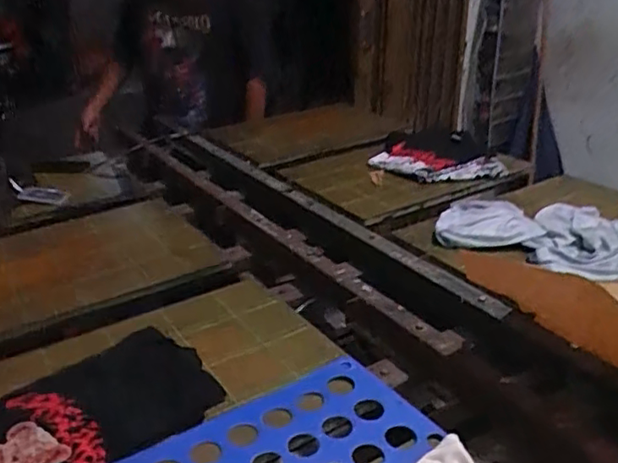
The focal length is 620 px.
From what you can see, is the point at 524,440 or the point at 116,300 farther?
the point at 116,300

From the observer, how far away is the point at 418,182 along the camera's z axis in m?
1.54

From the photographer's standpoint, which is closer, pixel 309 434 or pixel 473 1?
pixel 309 434

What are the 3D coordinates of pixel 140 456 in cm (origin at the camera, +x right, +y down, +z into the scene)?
(-21.0, 28.2, 76.9)

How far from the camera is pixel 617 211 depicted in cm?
125.8

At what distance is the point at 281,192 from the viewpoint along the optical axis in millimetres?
1449

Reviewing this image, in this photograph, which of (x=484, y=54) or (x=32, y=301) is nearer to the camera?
(x=32, y=301)

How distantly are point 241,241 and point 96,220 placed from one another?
363mm

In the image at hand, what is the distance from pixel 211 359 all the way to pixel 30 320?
1.202 feet

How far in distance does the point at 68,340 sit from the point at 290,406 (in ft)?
1.37

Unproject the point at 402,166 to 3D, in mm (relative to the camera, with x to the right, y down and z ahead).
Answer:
(232, -162, 1548)

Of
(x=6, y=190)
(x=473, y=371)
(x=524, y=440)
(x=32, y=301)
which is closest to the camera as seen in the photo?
(x=524, y=440)

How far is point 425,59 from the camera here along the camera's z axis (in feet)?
8.66

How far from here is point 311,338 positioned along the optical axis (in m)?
1.01

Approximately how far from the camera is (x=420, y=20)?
2.54m

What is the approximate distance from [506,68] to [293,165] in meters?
1.48

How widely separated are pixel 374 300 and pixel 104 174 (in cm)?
105.6

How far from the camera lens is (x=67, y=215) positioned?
5.042 feet

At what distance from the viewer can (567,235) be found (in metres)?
1.17

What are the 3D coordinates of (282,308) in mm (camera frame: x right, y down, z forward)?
(-46, 136, 1094)

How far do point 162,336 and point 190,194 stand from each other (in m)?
0.69

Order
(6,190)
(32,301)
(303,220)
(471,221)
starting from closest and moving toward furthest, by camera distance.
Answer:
(32,301), (471,221), (303,220), (6,190)

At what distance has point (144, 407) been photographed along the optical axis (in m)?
0.91
